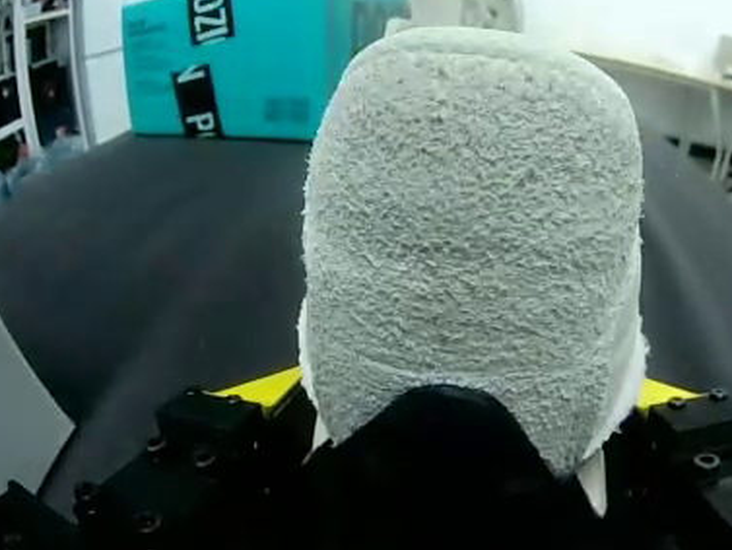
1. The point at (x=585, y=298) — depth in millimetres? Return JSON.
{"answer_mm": 59}
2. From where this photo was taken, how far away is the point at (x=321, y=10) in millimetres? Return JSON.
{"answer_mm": 291}
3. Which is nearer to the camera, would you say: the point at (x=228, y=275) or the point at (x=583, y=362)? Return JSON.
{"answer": "point at (x=583, y=362)"}
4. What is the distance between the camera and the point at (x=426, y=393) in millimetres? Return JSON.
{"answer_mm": 66}
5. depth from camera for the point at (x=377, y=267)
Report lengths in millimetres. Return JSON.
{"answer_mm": 65}
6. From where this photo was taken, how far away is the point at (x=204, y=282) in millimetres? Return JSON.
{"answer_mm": 201}
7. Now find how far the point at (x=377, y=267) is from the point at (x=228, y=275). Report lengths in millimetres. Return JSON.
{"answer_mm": 160}
